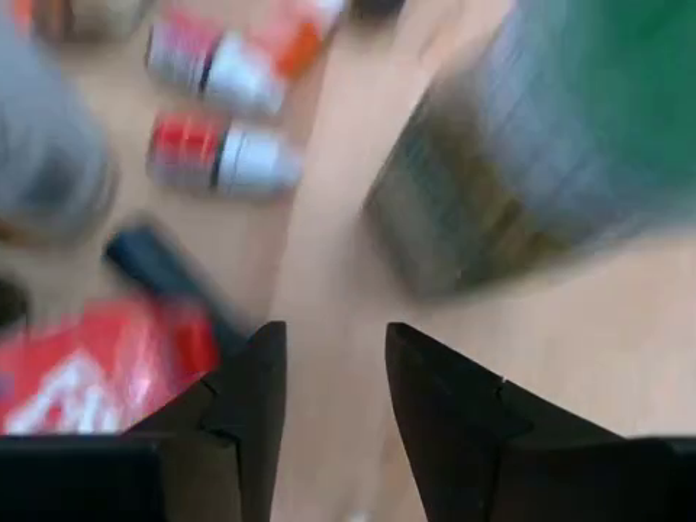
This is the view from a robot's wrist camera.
### From the green-lidded jar at (554, 132), is the gripper toward the left or right edge of the image?
Options: left | right
left

### The green-lidded jar at (554, 132) is fixed in place. Closer to the camera or farther from it: which way does the red box at (48, 383) have to go to reach it?
Options: closer | farther
closer

### Looking at the picture, is the red box at (48, 383) to the right or to the left of the fingertips?
Options: right | left
left

